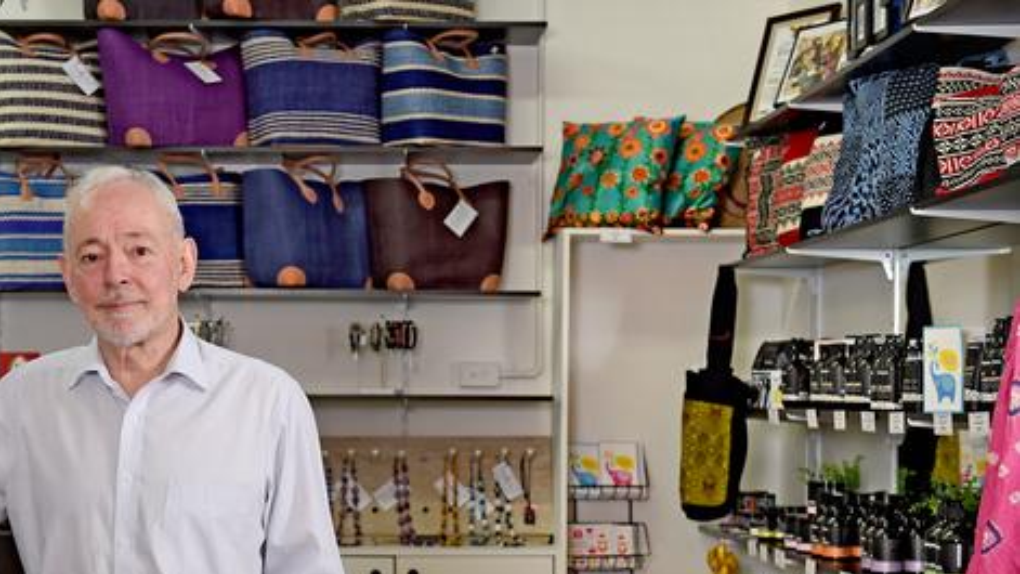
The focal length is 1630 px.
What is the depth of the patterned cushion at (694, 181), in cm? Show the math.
Edges: (711, 121), (685, 226)
True span: about 35.6 cm
Span in the image = sqrt((711 - 685)^2 + (226 - 121)^2) = 108 px
Depth = focal length * true span / span in the image = 1630 * 35.6 / 108 = 537.3 cm
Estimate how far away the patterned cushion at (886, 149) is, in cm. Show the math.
Edges: (935, 66), (824, 231)
True span: about 42.7 cm
Span in the image = sqrt((935 - 824)^2 + (231 - 66)^2) = 199 px
Depth = focal length * true span / span in the image = 1630 * 42.7 / 199 = 349.8 cm
